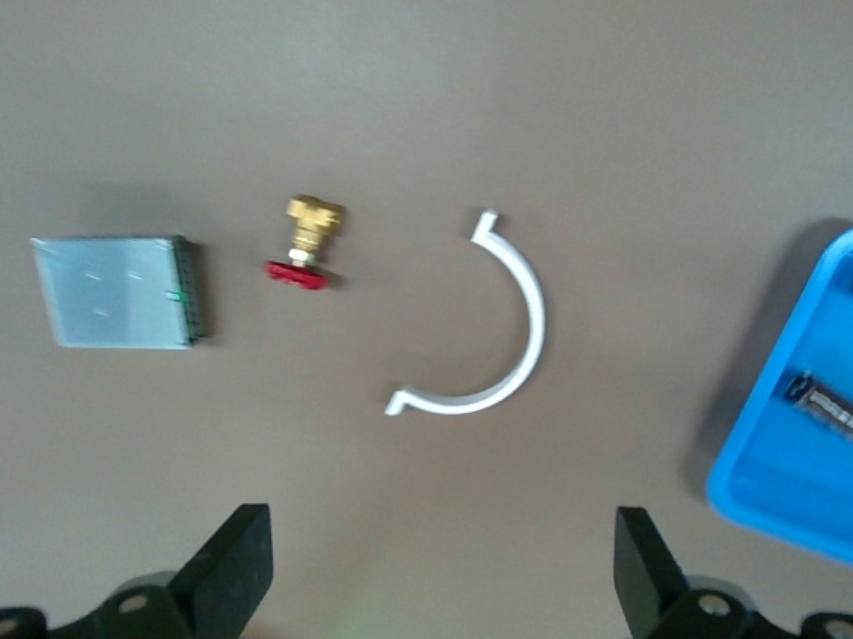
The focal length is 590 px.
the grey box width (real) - 5 inches
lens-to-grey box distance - 20 inches
